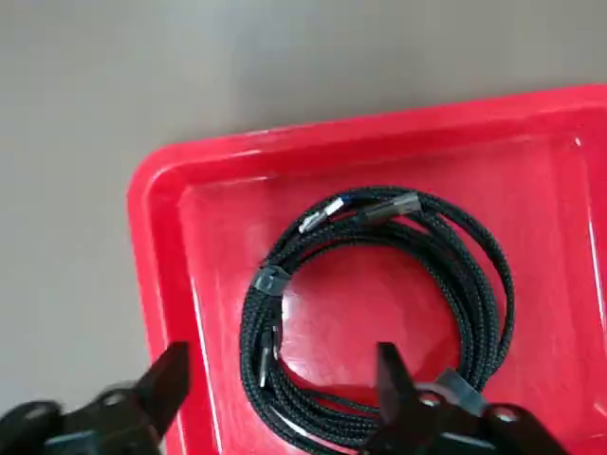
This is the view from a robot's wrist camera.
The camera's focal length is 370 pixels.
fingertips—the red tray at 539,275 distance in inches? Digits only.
8.0
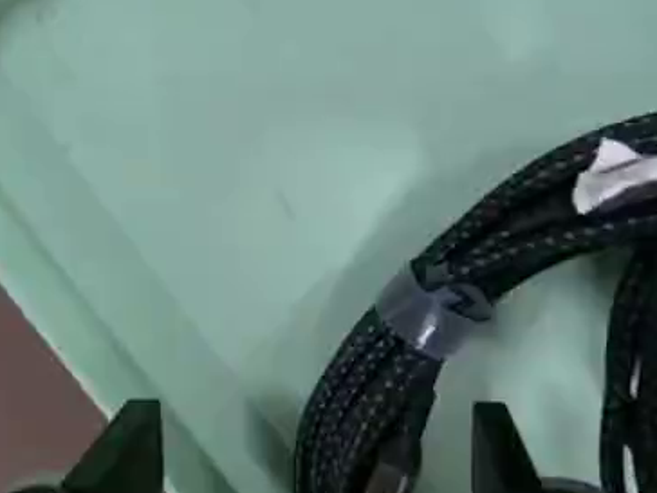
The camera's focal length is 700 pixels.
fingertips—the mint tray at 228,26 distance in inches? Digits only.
3.6
